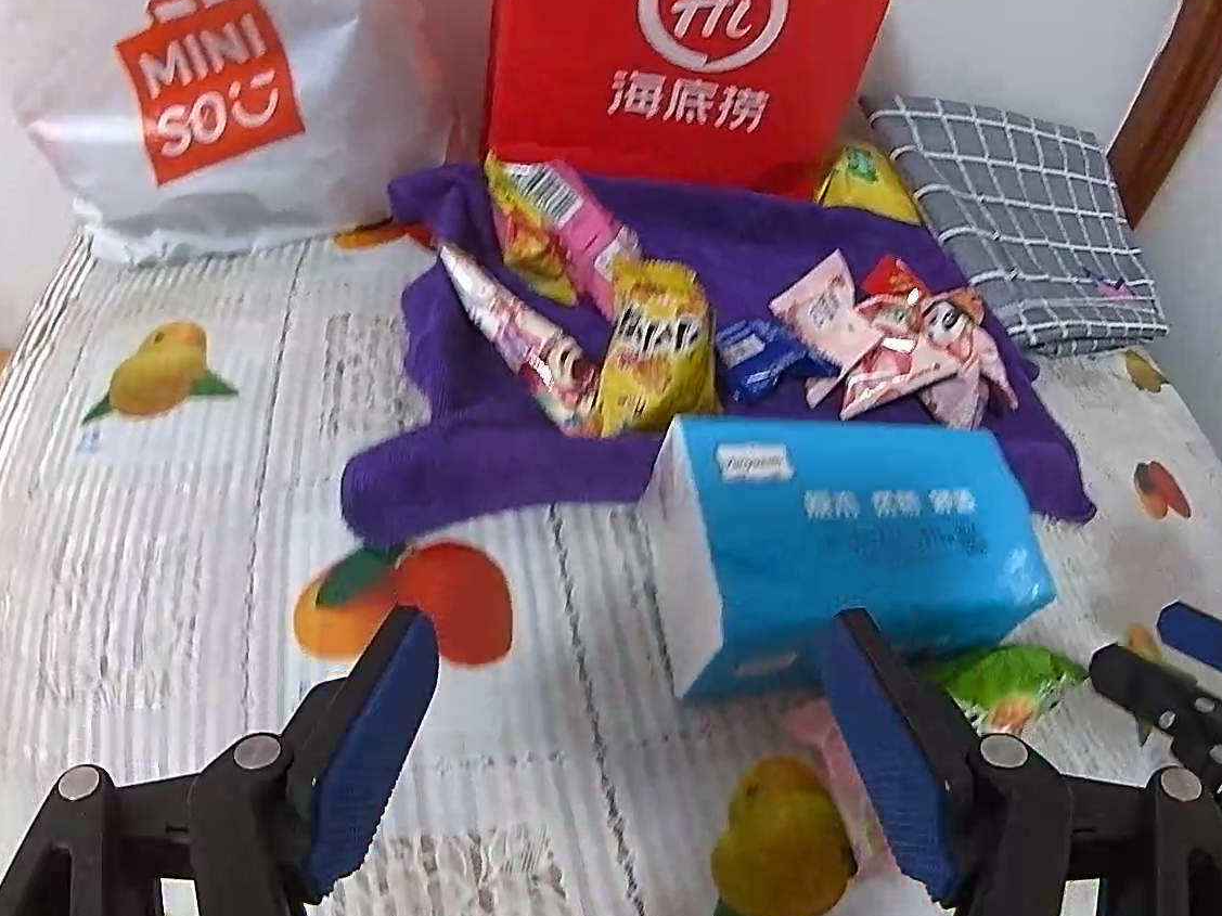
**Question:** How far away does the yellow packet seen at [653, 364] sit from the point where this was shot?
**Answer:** about 10.2 in

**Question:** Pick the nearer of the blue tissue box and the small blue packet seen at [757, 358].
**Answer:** the blue tissue box

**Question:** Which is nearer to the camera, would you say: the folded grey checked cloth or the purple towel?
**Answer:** the purple towel

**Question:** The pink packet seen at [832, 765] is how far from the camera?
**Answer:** about 8.2 in

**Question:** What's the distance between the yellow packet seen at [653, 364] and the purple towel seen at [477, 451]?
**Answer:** about 3.0 in

